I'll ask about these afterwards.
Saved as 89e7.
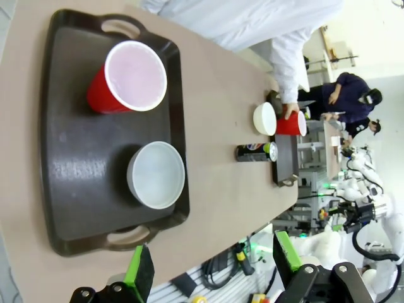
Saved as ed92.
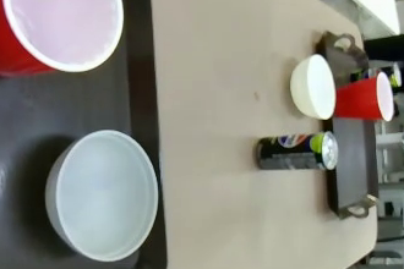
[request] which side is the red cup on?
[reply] right
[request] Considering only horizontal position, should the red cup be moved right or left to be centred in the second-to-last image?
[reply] left
